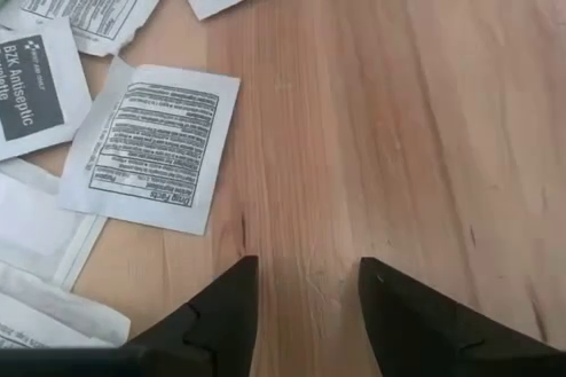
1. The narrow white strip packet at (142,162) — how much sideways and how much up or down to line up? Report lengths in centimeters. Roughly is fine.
6 cm to the left and 3 cm up
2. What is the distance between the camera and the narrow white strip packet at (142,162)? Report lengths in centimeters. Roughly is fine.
12 cm
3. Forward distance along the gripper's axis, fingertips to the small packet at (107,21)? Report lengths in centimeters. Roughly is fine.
5 cm
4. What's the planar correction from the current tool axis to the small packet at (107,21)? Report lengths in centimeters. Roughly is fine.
7 cm to the left and 7 cm up
